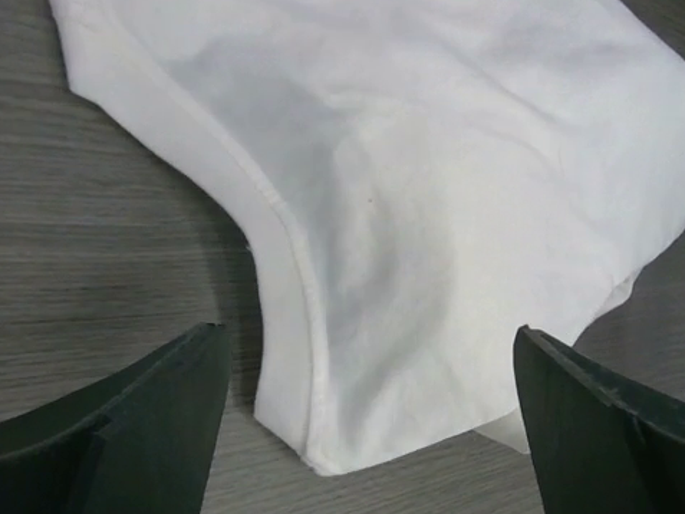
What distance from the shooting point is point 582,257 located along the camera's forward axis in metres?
0.260

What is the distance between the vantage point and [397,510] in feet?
0.867

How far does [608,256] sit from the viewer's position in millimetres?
274

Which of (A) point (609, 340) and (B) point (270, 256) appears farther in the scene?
(A) point (609, 340)

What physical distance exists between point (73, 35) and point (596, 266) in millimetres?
237

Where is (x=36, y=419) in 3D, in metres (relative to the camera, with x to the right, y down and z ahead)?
(-0.047, 0.025, 0.088)

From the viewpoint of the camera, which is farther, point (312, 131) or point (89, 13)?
point (312, 131)

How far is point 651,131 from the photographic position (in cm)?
27.7

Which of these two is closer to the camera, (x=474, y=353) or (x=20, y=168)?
(x=20, y=168)

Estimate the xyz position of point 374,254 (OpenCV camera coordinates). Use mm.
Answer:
(12, -1, 218)

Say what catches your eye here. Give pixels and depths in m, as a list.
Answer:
- shirt (353, 395): 0.220 m

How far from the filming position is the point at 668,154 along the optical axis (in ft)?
0.933

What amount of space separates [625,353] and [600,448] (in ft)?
1.056

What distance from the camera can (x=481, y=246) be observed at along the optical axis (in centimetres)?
22.4

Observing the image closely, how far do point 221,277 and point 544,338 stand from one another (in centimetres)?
13.3

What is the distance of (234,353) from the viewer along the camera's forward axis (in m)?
0.224

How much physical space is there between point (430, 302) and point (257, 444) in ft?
0.295

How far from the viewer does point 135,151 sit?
0.207 m
